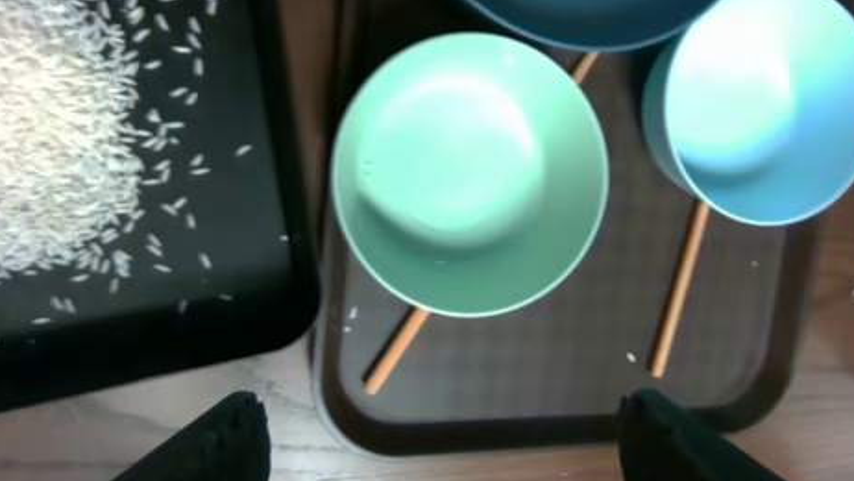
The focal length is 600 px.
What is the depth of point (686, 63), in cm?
32.8
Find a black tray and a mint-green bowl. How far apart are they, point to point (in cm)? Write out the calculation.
Black tray: at (128, 339), depth: about 26.6 cm
Mint-green bowl: at (468, 160), depth: about 29.8 cm
Gap across the image: about 17.4 cm
Depth gap = 29.8 - 26.6 = 3.2 cm
Straight-line distance = sqrt(gap across the image^2 + depth gap^2) = sqrt(17.4^2 + 3.2^2) = 17.7 cm
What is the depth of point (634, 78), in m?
0.328
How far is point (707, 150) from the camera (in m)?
0.339
